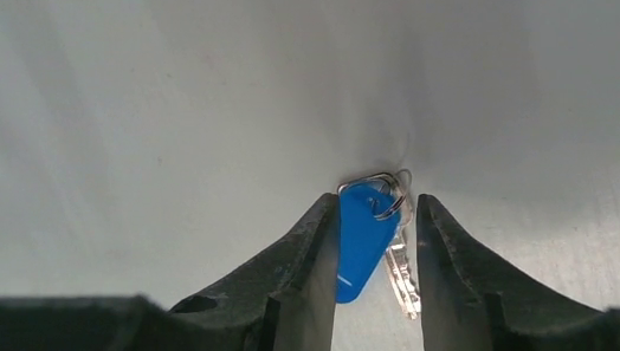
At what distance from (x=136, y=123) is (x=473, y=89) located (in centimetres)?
12.4

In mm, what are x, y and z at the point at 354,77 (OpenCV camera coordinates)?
(14, -30, 156)

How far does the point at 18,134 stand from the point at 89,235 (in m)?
0.051

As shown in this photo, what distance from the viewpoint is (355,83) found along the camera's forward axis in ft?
0.514

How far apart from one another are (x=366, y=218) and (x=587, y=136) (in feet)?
0.234

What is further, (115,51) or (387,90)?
(115,51)

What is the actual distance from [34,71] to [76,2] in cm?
3.6

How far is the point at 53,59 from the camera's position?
0.675 ft

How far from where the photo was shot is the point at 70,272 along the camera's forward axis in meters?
0.240

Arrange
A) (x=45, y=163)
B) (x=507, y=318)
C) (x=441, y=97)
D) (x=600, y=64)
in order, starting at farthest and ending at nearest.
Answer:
1. (x=45, y=163)
2. (x=441, y=97)
3. (x=600, y=64)
4. (x=507, y=318)

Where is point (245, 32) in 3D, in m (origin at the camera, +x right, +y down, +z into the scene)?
(-0.020, -0.047, 0.167)

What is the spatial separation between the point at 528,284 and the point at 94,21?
175mm

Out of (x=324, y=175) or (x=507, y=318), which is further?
(x=324, y=175)

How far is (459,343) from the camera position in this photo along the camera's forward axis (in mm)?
62

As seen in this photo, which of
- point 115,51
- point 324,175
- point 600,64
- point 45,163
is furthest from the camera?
point 45,163

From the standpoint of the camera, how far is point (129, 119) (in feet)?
0.653

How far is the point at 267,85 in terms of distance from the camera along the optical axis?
170 mm

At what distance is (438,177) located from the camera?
15.5 centimetres

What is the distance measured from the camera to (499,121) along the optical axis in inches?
5.56

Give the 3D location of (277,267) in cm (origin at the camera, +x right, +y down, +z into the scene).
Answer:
(-0.5, 1.6, 9.3)

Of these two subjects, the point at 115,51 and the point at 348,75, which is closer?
the point at 348,75

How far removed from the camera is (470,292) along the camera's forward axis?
0.077 meters
